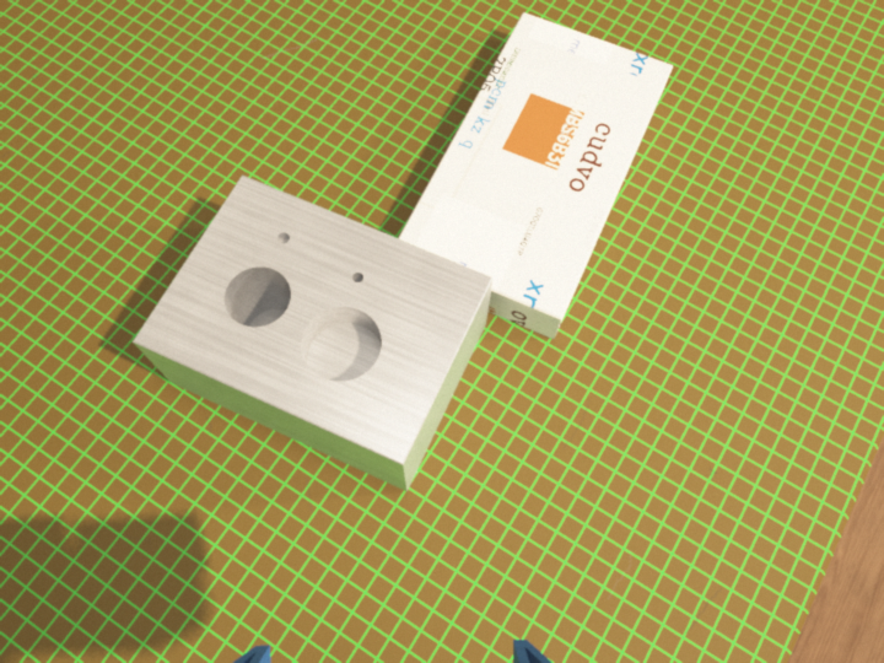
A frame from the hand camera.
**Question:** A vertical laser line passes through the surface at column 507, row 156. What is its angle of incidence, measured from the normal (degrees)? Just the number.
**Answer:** 0

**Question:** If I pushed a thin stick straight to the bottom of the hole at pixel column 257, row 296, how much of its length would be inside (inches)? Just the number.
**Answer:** 1.6

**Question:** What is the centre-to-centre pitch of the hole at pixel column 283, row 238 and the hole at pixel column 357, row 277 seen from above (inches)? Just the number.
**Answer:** 1.4

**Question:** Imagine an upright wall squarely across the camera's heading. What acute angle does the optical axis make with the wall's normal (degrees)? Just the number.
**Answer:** 67

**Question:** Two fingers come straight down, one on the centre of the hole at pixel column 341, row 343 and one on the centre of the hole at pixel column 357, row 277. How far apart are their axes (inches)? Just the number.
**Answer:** 1.1

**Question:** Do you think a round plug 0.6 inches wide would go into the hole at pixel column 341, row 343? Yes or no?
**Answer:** yes

